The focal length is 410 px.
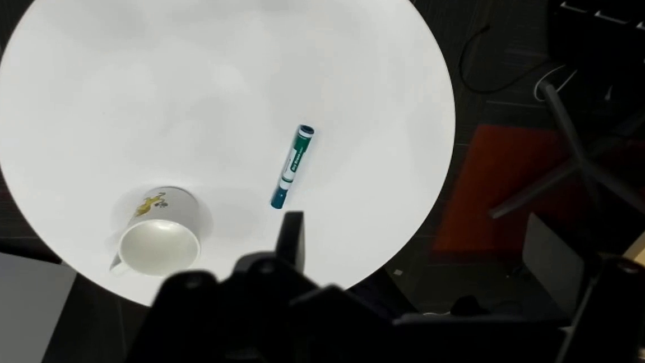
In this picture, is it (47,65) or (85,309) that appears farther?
(85,309)

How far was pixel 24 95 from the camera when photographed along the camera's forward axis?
0.469 meters

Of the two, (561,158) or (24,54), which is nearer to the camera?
(24,54)

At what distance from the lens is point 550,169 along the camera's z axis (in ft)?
6.131

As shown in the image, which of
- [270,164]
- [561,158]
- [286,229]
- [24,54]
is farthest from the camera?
[561,158]

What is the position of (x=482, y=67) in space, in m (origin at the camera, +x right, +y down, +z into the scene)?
(0.577, -0.411, 1.465)

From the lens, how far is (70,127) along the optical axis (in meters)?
0.497

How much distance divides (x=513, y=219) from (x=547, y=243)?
2061 millimetres

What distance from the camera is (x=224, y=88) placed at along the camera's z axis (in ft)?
1.659

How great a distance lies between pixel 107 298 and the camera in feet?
5.181

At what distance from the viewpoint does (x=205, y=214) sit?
599 millimetres

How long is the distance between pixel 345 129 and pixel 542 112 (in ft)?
4.642

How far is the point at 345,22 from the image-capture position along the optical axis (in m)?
0.490

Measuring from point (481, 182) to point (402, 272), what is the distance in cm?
59.0

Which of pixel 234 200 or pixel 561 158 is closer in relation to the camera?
pixel 234 200

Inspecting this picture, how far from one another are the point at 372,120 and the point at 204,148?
0.229m

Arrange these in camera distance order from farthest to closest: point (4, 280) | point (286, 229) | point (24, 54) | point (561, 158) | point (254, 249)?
1. point (561, 158)
2. point (4, 280)
3. point (254, 249)
4. point (24, 54)
5. point (286, 229)

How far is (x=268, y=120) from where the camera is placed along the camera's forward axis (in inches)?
21.22

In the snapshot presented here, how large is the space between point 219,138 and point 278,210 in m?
0.145

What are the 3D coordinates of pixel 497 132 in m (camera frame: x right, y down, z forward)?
(0.724, -0.201, 1.672)

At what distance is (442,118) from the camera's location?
1.929 feet

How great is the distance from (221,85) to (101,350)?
164.6cm

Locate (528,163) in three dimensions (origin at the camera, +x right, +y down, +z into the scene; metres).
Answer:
(0.922, -0.080, 1.812)
